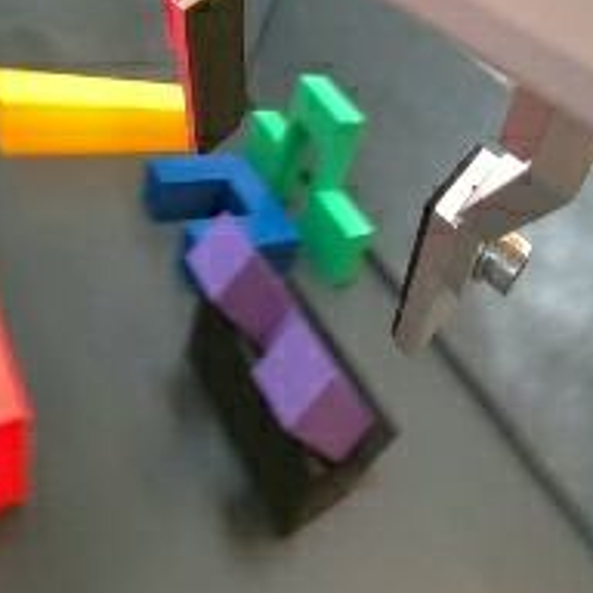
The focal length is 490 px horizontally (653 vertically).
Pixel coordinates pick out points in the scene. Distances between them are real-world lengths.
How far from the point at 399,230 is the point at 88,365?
321 millimetres

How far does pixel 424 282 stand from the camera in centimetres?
11.7

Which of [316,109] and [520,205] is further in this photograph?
[316,109]

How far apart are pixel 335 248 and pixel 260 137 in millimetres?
128

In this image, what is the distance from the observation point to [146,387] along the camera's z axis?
300 millimetres

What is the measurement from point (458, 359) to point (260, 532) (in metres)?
0.245

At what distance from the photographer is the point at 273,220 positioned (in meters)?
0.414

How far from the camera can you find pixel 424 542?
314 mm

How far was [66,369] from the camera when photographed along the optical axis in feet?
0.933

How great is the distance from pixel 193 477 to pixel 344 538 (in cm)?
9.6

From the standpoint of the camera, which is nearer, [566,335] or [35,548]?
[35,548]

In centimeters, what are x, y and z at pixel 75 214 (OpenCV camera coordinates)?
(-17.2, -4.8, 36.9)

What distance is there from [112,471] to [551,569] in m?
0.302

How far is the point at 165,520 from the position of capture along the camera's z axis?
25.4 centimetres

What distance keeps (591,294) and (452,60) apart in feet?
0.779

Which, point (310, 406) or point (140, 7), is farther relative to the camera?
point (140, 7)

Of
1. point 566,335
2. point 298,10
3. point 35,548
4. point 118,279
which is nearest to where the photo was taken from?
point 35,548

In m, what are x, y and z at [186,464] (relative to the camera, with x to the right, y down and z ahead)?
(-0.064, 0.074, 0.279)

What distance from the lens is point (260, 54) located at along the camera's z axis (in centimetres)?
62.2

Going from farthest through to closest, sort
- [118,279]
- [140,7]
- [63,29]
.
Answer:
1. [140,7]
2. [63,29]
3. [118,279]

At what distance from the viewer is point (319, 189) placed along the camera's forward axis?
1.461 feet

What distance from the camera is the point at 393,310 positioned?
0.462 meters

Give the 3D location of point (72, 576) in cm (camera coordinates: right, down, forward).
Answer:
(-10.5, 9.9, 21.9)
